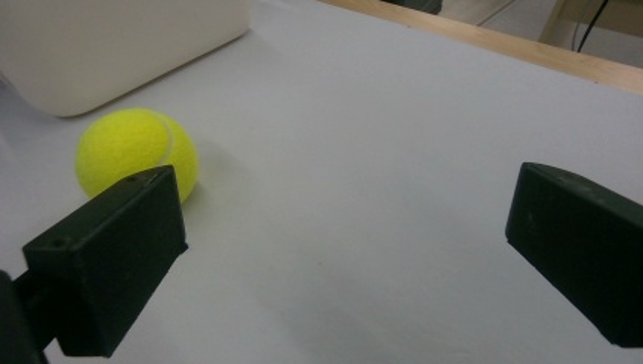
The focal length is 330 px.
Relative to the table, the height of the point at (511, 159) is 0.0 cm.
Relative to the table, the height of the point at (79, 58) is 5.0 cm.
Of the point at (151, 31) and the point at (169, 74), the point at (151, 31) is higher.
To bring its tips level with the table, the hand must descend 8.7 cm.
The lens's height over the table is 17.5 cm.
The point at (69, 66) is 4.7 cm above the table.
